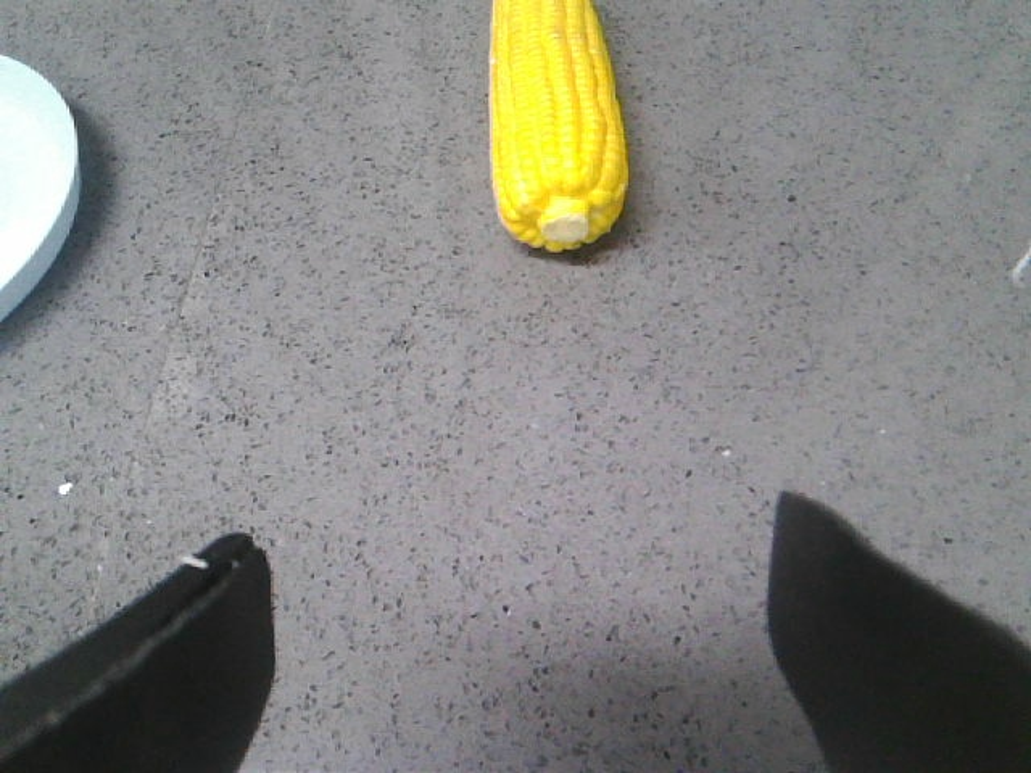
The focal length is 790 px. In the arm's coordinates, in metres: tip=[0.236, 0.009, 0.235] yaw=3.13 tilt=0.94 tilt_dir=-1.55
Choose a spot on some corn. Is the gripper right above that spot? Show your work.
Corn: pixel (556, 121)
Going straight down, the gripper lands at: (553, 733)
Error right in the image ≈ 0.009 m
Error up in the image ≈ 0.194 m
Image right, in the arm's axes = (cos(yaw), sin(yaw)) = (cos(3.13), sin(3.13)) = (-1.000, 0.012)
Image up, in the arm's axes = (-sin(yaw), cos(yaw)) = (-0.012, -1.000)
Move = error right · image right + error up · image up = 0.009 · (-1.000, 0.012) + 0.194 · (-0.012, -1.000) = (-0.011, -0.194) m
Target = tip + move = (0.236, 0.009) + (-0.011, -0.194) = (0.225, -0.185) m
Distance to move = √((-0.011)² + (-0.194)²) = 0.194 m
Lined up (within 0.02 m)? 0.194 ≥ 0.02, so no
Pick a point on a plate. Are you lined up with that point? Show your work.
Plate: pixel (37, 128)
Going straight down, the gripper lands at: (553, 733)
Error right in the image ≈ -0.210 m
Error up in the image ≈ 0.236 m
Image right, in the arm's axes = (cos(yaw), sin(yaw)) = (cos(3.13), sin(3.13)) = (-1.000, 0.012)
Image up, in the arm's axes = (-sin(yaw), cos(yaw)) = (-0.012, -1.000)
Move = error right · image right + error up · image up = -0.210 · (-1.000, 0.012) + 0.236 · (-0.012, -1.000) = (0.207, -0.239) m
Target = tip + move = (0.236, 0.009) + (0.207, -0.239) = (0.443, -0.230) m
Distance to move = √(0.207² + (-0.239)²) = 0.316 m
Lined up (within 0.02 m)? 0.316 ≥ 0.02, so no
